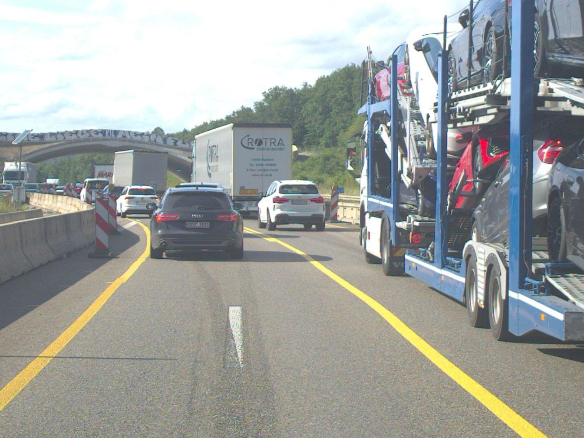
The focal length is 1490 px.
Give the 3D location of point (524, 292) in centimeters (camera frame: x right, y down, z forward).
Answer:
(211, 67, 1355)

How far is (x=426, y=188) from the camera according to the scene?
73.1 feet

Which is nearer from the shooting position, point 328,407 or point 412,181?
point 328,407

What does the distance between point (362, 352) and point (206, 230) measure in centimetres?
1524

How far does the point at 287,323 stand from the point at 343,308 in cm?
195

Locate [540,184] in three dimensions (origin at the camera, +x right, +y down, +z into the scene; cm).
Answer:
(215, -30, 1292)

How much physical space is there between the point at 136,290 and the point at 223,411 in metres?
10.8

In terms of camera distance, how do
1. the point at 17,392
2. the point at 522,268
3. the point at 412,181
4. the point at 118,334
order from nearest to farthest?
the point at 17,392, the point at 522,268, the point at 118,334, the point at 412,181

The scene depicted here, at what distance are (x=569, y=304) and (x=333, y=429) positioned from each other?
3.71 m

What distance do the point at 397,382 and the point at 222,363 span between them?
1.79 meters

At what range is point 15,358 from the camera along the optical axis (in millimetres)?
12733

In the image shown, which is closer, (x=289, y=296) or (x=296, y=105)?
(x=289, y=296)

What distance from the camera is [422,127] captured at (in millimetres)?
22241

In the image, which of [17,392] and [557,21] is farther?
[557,21]

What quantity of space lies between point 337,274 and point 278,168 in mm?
37839

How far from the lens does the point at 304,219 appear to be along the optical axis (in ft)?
158

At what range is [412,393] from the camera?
1080 centimetres

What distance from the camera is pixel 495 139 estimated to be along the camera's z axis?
1752cm

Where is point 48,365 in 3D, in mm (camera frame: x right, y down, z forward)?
(-2017, 1209, 12314)

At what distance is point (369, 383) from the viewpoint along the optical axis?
11432mm

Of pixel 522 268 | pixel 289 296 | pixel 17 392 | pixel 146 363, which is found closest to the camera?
pixel 17 392

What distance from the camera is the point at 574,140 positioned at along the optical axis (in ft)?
47.7

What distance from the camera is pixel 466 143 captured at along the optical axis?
2145 cm
